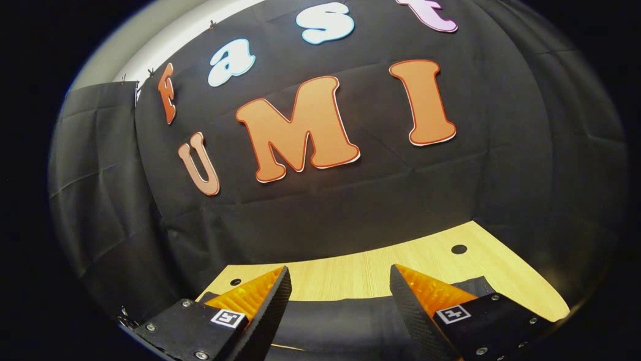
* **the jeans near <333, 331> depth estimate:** 35.1 cm
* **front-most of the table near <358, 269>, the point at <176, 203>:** the table near <358, 269>
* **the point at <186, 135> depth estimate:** 75.9 cm
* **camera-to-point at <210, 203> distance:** 84.6 cm
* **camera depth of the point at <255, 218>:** 76.3 cm
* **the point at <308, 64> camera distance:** 55.4 cm
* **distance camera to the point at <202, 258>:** 96.6 cm
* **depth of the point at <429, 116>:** 53.0 cm
